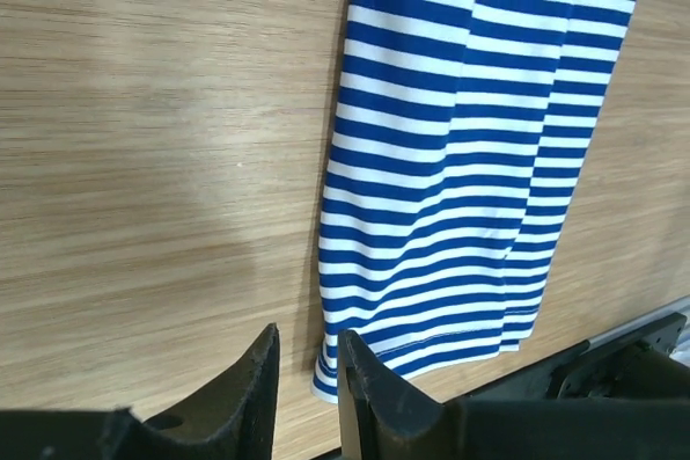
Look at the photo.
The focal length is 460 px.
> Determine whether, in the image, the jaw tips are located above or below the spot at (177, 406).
above
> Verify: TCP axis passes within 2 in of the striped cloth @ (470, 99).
no
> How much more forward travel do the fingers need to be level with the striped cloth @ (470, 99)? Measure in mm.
82 mm
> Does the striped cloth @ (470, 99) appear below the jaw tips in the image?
no
